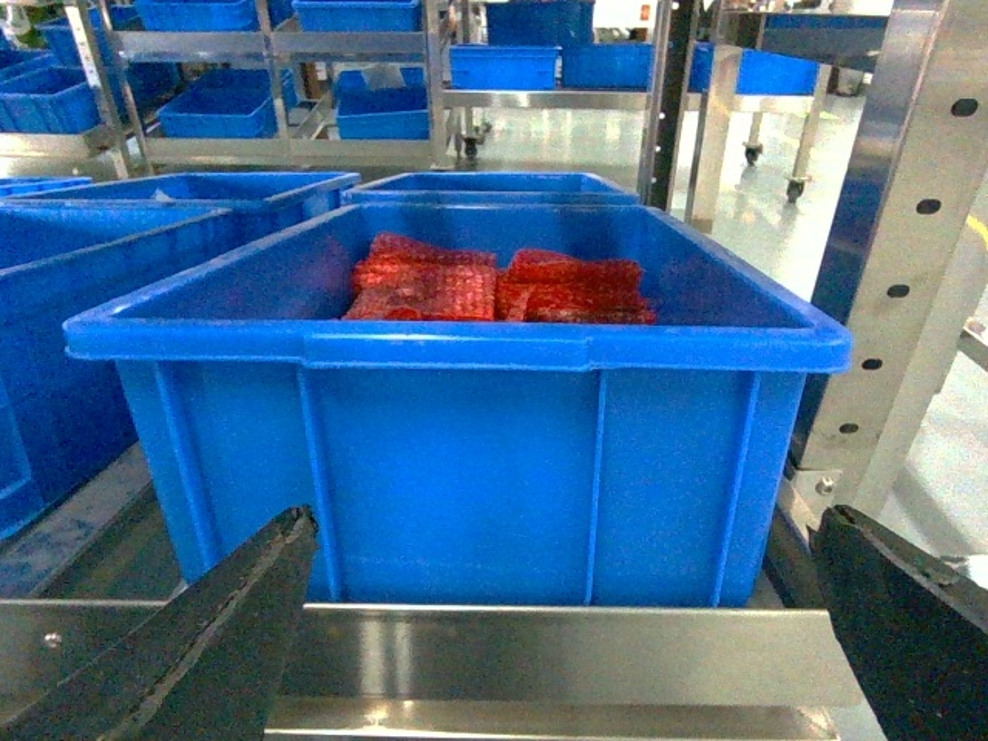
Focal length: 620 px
Q1. Must the jaws be moved left so they line up with the blue bin at pixel (474,462)? (Y/N)
A1. Y

Q2. Tell me whether the jaws would still fall short of the blue bin at pixel (474,462) once pushed 75 mm along their axis. (Y/N)
A2. Y

